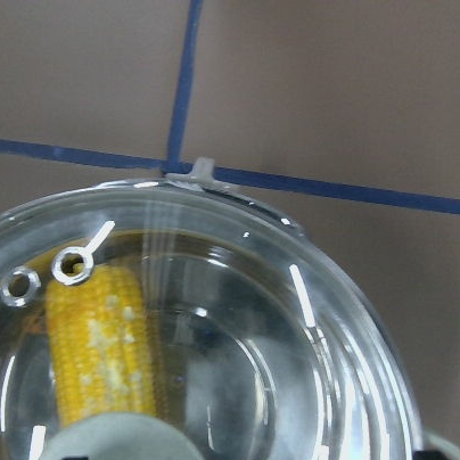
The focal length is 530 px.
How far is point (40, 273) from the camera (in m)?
0.25
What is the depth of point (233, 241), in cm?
23.6
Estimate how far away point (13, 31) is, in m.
0.36
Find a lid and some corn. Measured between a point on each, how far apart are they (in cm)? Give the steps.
Lid: at (172, 301), depth ~ 31.1 cm
Corn: at (96, 318), depth ~ 26.3 cm
Difference in the image plane ~ 3.5 cm
Depth difference = 31.1 - 26.3 = 4.8 cm
Straight-line distance = sqrt(difference in the image plane**2 + depth difference**2) = sqrt(3.5**2 + 4.8**2) = 5.9 cm
